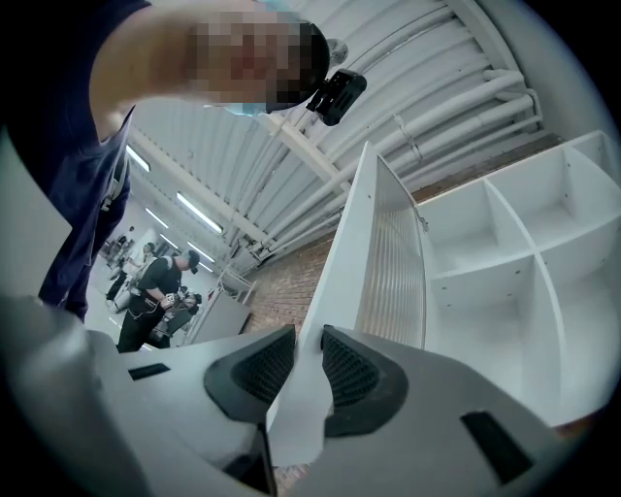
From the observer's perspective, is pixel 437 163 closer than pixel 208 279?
Yes

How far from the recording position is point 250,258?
3.01 meters

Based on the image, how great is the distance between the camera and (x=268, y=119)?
99.3 cm

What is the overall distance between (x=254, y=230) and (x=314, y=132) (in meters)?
1.91

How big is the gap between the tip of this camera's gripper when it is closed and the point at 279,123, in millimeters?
1516

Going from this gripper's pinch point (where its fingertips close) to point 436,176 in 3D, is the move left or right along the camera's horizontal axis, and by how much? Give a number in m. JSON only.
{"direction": "right", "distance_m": 0.901}

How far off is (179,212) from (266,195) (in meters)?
2.12

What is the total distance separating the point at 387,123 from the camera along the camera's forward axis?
0.70m

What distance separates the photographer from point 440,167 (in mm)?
795

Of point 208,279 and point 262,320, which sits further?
point 208,279

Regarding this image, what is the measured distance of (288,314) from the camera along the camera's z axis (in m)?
1.25

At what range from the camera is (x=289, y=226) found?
1926 mm

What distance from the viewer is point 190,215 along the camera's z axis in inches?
97.24

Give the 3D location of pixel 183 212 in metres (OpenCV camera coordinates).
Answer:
(-2.620, -0.757, 2.403)

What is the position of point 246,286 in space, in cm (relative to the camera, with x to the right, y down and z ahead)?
(-117.9, 68.9, 250.2)

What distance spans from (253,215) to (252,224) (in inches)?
8.16

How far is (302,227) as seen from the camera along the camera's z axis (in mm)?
1734

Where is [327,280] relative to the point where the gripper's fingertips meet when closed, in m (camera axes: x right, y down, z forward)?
(0.020, -0.026, 0.017)

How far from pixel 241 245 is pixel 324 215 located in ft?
6.82

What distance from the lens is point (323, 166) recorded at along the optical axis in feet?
4.19

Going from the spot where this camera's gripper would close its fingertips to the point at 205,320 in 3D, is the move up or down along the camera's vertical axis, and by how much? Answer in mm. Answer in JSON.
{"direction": "down", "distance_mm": 835}

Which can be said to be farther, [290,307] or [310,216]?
[310,216]

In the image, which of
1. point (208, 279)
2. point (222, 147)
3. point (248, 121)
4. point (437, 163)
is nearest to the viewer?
point (437, 163)

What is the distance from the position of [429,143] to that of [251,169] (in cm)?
182.2

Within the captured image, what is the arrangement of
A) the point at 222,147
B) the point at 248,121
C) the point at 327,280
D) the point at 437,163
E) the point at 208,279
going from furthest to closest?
the point at 208,279 > the point at 222,147 > the point at 248,121 > the point at 437,163 > the point at 327,280

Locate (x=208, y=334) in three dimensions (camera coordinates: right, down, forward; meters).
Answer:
(-1.298, 1.070, 1.461)

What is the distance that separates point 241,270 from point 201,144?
3.01 meters
